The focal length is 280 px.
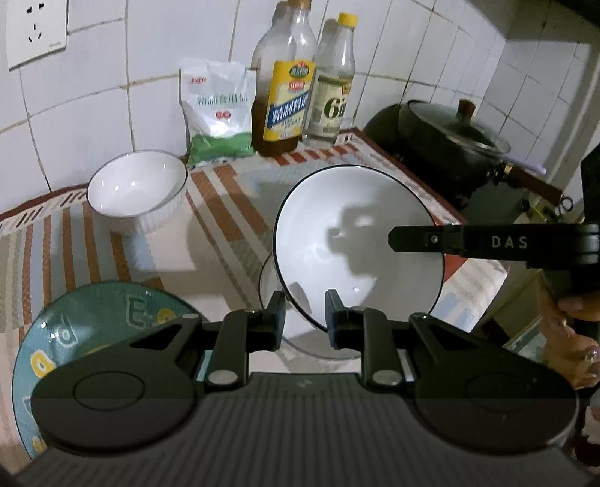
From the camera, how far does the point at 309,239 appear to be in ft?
0.64

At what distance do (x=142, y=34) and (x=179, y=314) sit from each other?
1.070 ft

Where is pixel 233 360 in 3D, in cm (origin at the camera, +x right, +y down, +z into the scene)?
(-1.8, 3.4, 6.6)

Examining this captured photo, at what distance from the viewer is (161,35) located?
0.833 feet

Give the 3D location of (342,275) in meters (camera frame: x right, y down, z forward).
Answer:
(0.029, 0.033, 0.199)

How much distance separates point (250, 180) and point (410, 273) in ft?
0.87

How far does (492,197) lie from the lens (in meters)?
0.64

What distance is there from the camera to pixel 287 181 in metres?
0.40

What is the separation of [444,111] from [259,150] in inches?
15.88

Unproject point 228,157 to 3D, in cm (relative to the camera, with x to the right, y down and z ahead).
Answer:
(-11.2, -11.1, 40.8)

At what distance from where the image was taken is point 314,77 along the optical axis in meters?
0.41

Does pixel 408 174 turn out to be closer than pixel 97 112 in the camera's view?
No

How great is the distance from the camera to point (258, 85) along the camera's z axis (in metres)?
0.37

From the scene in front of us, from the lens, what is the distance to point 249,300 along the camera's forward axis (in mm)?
259

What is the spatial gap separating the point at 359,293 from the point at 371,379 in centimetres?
14.2

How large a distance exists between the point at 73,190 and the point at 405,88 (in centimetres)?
72.1

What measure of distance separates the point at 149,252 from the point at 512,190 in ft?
3.23

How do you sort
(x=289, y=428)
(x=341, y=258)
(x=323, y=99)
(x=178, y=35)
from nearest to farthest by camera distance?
(x=289, y=428), (x=341, y=258), (x=178, y=35), (x=323, y=99)

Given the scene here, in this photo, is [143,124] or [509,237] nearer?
[509,237]

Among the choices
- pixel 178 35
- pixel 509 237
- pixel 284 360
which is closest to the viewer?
pixel 509 237

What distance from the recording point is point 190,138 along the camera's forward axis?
38.1 centimetres

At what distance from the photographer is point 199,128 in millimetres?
359

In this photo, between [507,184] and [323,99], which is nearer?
[323,99]
